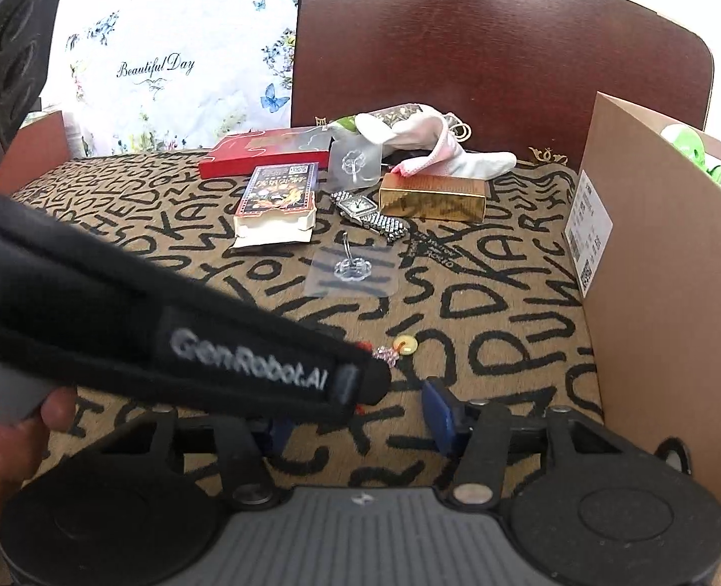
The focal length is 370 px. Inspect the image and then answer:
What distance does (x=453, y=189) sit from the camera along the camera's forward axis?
0.879 feet

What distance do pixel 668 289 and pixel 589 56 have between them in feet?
1.08

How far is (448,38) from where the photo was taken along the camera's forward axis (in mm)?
323

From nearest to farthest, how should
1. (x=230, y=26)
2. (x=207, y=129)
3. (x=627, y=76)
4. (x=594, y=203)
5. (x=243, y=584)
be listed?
(x=243, y=584), (x=594, y=203), (x=627, y=76), (x=230, y=26), (x=207, y=129)

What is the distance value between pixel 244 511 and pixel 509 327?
17.4 cm

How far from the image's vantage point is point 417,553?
1.70 inches

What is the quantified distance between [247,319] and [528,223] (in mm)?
266

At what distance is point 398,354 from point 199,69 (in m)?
0.47

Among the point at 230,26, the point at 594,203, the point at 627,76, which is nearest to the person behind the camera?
the point at 594,203

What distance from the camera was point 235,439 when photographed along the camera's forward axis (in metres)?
0.07

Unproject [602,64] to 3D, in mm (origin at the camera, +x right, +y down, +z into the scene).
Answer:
(258, -245, 281)

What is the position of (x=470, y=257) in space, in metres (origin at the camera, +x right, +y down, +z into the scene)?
(0.074, -0.024, 0.243)

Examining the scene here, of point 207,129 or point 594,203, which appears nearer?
point 594,203

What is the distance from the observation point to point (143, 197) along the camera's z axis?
1.106 ft

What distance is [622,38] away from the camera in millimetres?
253

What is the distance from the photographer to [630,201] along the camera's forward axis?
14.5cm

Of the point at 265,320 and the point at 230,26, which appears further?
the point at 230,26

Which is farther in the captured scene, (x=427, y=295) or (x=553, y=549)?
(x=427, y=295)

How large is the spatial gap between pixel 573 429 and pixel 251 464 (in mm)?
77

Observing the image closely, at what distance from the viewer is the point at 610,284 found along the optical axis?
0.541 ft

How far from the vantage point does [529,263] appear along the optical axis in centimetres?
23.7

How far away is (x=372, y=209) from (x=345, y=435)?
18.7 cm

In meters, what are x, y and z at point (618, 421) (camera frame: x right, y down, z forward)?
(0.114, 0.057, 0.130)
